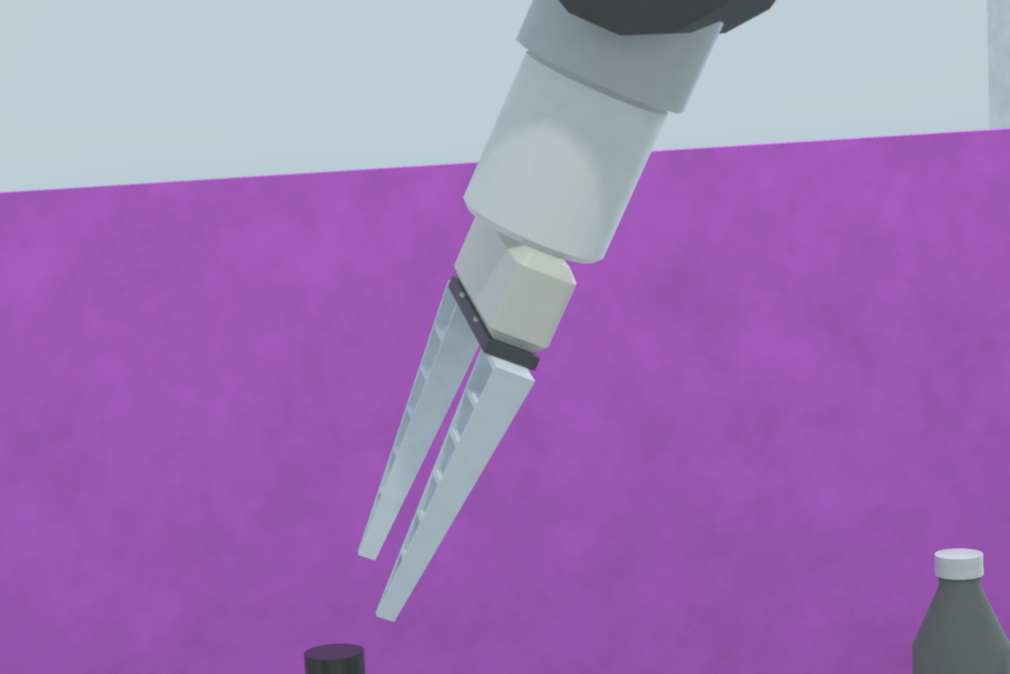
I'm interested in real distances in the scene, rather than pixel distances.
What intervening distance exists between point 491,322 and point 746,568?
82.6 cm

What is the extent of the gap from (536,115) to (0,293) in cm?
69.8

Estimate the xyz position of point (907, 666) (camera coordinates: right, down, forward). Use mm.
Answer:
(315, 258, 1690)

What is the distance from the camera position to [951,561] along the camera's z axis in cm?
134.6

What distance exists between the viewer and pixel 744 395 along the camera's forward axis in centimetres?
162.5

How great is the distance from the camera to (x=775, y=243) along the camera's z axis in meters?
1.620

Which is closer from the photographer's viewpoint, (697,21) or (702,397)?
(697,21)

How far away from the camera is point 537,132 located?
2.811 ft

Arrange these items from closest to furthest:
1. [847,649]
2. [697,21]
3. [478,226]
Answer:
1. [697,21]
2. [478,226]
3. [847,649]

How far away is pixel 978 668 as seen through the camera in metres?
1.336

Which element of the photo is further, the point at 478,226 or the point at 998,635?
the point at 998,635

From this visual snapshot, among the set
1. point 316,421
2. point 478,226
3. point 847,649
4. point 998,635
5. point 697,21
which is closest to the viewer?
point 697,21

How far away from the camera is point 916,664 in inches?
53.52

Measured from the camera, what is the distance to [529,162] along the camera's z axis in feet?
2.818

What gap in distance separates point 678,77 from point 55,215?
2.340 ft

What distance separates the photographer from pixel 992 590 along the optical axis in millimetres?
1706

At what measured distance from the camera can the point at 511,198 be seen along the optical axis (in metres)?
0.863

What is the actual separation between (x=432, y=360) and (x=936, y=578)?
840 millimetres

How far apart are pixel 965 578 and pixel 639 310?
354 millimetres

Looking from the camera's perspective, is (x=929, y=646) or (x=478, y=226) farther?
(x=929, y=646)

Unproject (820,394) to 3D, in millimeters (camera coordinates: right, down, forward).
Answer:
(240, 44, 1644)

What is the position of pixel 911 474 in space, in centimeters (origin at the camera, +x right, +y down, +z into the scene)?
(31.5, 10.7, 167.4)

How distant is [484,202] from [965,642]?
0.604m
